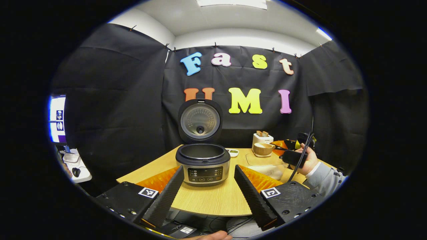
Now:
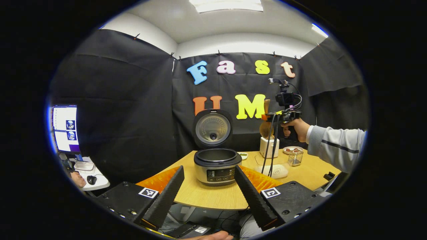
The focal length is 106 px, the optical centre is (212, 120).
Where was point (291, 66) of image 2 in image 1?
[289, 63]
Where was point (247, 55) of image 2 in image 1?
[244, 48]
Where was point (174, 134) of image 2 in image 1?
[163, 127]
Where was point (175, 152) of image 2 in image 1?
[163, 145]
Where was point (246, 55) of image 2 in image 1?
[243, 49]
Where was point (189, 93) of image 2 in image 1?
[180, 84]
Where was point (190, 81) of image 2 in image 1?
[183, 72]
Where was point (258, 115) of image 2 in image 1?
[251, 110]
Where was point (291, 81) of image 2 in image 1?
[289, 78]
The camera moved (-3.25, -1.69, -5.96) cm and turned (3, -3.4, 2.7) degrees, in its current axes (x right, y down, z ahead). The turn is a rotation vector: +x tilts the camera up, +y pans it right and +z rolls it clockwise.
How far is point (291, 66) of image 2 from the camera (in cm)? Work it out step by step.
In image 1: (289, 63)
Lens distortion: too large to triangulate
Estimated depth ≈ 87.3 cm
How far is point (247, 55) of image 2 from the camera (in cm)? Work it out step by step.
In image 1: (244, 48)
Lens distortion: too large to triangulate
Estimated depth ≈ 104.7 cm
